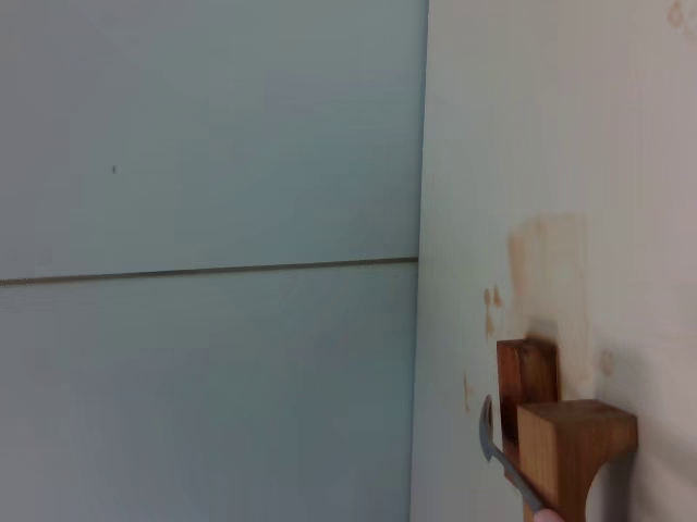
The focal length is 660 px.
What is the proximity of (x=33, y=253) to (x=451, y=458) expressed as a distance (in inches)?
13.48

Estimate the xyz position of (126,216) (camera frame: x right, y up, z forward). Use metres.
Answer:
(-0.173, 0.035, 0.501)

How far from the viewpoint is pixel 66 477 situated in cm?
54.0

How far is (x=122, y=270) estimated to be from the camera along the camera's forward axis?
509mm

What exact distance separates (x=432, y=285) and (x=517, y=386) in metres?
0.212

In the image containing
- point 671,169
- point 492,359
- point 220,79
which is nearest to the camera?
point 671,169

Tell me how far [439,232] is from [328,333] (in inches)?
5.51

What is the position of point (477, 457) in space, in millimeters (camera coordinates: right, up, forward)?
(73, -118, 400)

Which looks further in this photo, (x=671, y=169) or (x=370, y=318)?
(x=370, y=318)

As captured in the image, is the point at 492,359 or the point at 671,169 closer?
the point at 671,169

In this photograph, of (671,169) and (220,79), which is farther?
(220,79)

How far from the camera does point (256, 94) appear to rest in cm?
49.7

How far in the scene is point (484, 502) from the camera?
1.286 ft

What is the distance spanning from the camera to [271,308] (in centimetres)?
53.3

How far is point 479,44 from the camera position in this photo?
0.364 metres

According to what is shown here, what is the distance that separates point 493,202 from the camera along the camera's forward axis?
1.147 ft

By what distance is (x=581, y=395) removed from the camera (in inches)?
10.23

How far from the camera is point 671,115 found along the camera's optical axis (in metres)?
0.194

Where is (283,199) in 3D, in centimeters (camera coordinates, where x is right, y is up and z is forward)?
(-5.6, 4.9, 51.4)

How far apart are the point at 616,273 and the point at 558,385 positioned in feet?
0.234

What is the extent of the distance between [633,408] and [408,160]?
32.9 centimetres

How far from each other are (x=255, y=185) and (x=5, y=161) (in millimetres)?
180

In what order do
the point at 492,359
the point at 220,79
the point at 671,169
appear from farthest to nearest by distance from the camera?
1. the point at 220,79
2. the point at 492,359
3. the point at 671,169
